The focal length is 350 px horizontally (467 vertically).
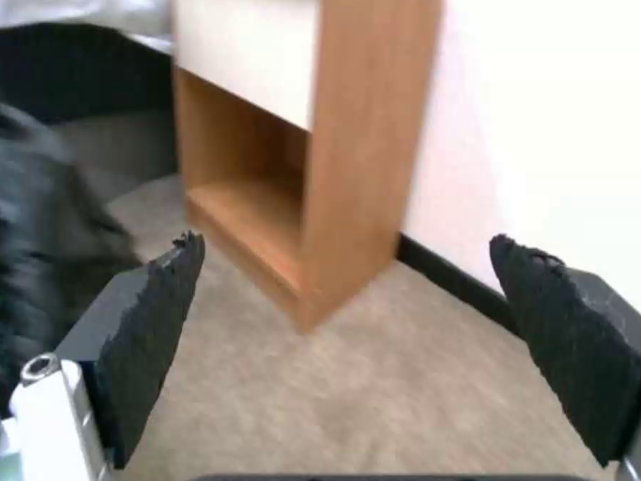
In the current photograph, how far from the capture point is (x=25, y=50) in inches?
23.01

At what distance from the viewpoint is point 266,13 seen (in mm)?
489

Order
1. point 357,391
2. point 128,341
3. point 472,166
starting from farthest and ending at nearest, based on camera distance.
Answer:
point 472,166
point 357,391
point 128,341

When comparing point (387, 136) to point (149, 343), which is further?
point (387, 136)

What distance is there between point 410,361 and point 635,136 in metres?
0.409

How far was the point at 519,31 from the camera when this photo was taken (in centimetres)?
56.2

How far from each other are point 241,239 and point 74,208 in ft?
1.571

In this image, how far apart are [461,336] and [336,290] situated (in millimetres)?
245

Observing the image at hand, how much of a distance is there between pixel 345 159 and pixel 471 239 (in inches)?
12.26

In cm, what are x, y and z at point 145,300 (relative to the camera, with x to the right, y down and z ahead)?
(-4.2, 1.1, 8.4)

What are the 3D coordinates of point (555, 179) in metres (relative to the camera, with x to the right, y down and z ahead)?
(0.387, -0.075, 0.573)

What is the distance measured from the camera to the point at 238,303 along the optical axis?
65.0 cm

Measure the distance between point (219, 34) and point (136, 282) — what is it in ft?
1.851

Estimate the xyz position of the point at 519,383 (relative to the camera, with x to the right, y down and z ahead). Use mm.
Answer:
(339, 183, 586)

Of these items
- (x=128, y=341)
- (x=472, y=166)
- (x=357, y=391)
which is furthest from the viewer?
(x=472, y=166)

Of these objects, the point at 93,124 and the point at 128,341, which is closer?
the point at 128,341

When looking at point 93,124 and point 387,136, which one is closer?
point 387,136

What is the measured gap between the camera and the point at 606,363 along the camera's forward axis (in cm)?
7.6

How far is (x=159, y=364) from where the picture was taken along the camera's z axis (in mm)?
91

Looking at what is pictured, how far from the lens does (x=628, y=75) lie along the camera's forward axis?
486 mm

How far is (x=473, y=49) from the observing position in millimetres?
614

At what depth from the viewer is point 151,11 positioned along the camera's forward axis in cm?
68.4

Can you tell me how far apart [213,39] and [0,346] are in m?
0.506
